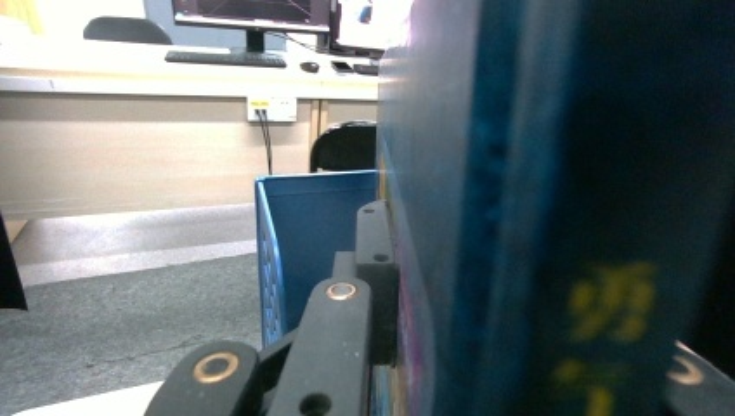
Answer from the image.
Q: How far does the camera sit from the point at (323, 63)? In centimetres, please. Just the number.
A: 169.5
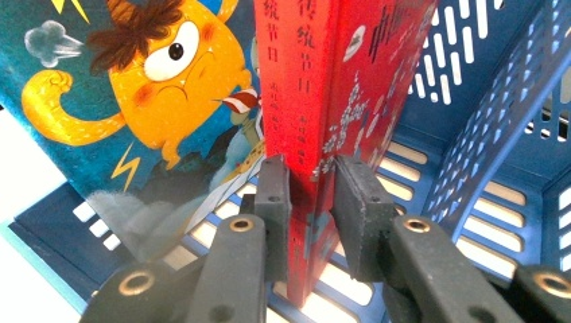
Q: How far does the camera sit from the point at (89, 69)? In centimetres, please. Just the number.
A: 12.5
